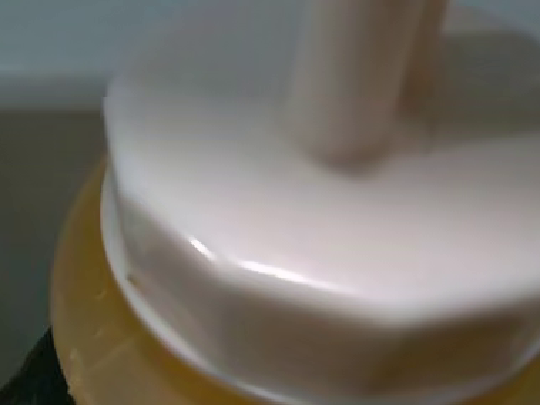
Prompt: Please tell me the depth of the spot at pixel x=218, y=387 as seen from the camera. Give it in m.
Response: I'd say 0.054m.

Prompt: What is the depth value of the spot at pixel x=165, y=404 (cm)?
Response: Somewhere near 5.4cm.

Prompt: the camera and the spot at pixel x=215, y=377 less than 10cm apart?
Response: Yes.

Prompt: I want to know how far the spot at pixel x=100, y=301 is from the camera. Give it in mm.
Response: About 59mm.

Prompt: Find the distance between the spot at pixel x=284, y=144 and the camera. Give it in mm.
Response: Estimated at 56mm.

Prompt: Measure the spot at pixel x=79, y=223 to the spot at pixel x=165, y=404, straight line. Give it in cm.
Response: Approximately 2.2cm.

